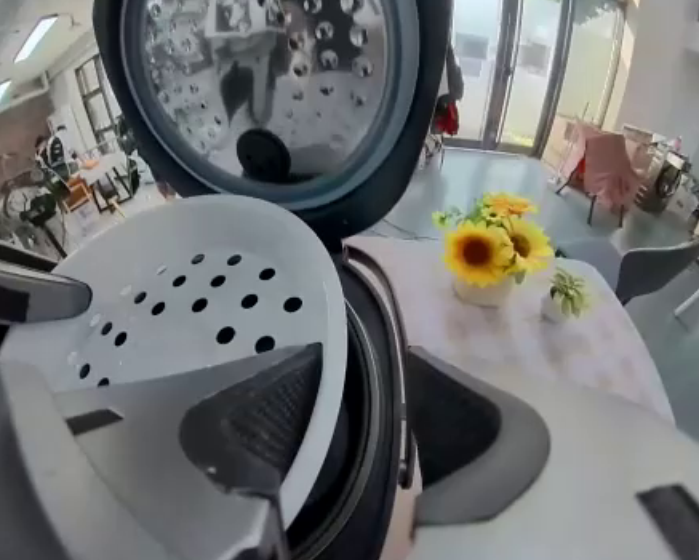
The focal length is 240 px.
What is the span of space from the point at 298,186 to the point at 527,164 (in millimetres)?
3462

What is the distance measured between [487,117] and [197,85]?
3446 mm

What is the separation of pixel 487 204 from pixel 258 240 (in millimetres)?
320

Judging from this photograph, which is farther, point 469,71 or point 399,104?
point 469,71

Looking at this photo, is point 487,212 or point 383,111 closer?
point 383,111

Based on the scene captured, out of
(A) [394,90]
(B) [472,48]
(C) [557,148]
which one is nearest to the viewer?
(A) [394,90]

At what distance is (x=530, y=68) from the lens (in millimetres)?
1741

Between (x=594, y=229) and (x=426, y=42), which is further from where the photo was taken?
(x=594, y=229)

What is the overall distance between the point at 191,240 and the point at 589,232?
8.487 feet

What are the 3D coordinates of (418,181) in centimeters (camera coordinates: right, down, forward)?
(67.4, -95.3, 217.4)

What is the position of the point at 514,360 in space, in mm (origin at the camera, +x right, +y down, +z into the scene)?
(232, 125, 307)

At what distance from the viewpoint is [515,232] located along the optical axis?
280 millimetres

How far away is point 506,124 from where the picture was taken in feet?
7.68

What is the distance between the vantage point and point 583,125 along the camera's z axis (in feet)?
4.14

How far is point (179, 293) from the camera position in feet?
0.54

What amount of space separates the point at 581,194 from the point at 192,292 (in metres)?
3.29

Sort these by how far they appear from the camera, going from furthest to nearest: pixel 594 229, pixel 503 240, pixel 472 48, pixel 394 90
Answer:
pixel 472 48, pixel 594 229, pixel 503 240, pixel 394 90

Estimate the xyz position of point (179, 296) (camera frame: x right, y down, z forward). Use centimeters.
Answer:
(-12.5, 1.6, 16.3)

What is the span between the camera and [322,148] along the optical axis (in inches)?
5.87

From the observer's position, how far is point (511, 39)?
155.8 centimetres

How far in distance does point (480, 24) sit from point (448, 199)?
2.19 meters

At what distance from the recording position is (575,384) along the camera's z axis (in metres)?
0.26

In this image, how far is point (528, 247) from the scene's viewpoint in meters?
0.28
